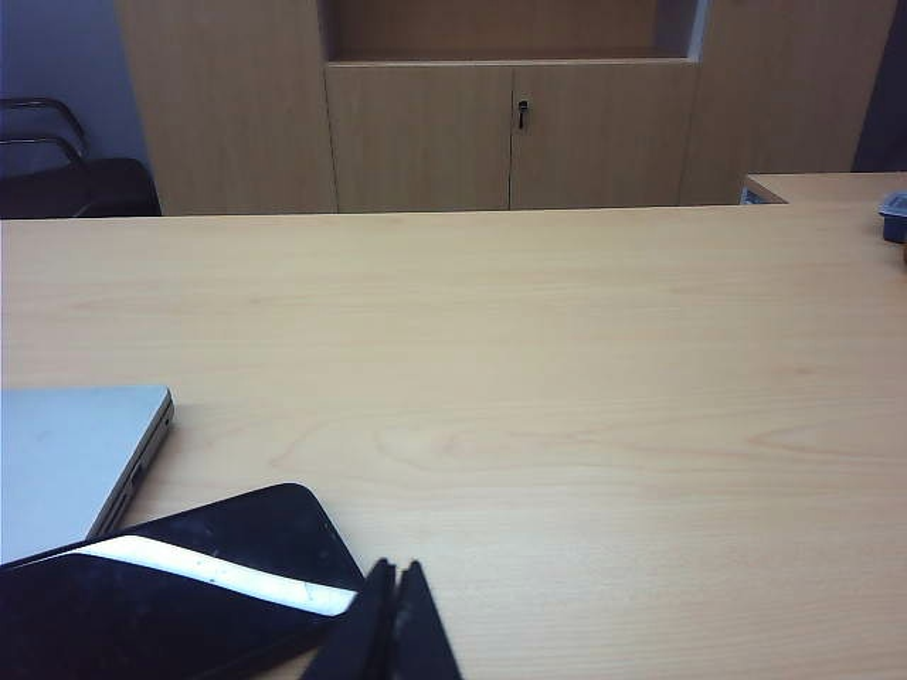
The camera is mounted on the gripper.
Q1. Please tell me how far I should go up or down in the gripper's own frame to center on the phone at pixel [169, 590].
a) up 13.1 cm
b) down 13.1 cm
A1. b)

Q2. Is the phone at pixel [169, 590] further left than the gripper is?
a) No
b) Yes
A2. b)

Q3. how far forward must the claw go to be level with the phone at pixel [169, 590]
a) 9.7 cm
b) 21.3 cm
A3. a)

